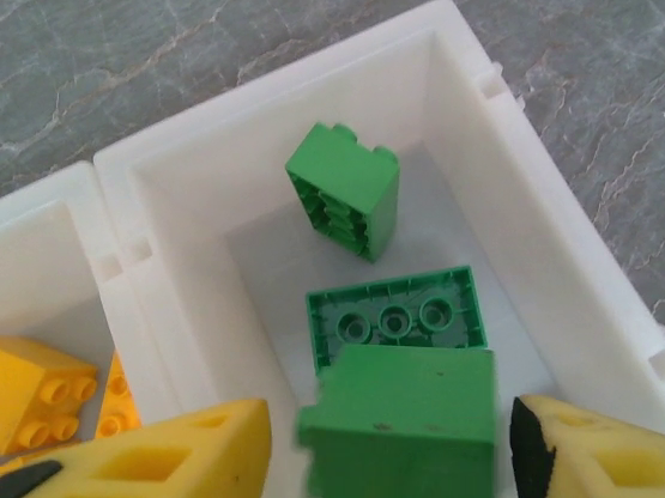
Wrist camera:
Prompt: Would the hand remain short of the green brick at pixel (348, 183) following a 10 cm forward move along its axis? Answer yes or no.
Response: no

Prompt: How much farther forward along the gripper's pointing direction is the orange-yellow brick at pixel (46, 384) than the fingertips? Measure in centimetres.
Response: It's 6.1 cm.

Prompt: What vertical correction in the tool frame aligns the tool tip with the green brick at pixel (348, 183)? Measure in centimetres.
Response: The up/down move of the end effector in its own frame that lines it up with the green brick at pixel (348, 183) is 2.7 cm up.

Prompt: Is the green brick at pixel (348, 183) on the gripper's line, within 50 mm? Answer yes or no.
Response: yes

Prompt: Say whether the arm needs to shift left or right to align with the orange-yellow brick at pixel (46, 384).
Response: The orange-yellow brick at pixel (46, 384)? left.

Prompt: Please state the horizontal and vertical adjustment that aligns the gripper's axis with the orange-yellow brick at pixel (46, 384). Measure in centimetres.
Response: Move 12.4 cm to the left and 4.8 cm down.

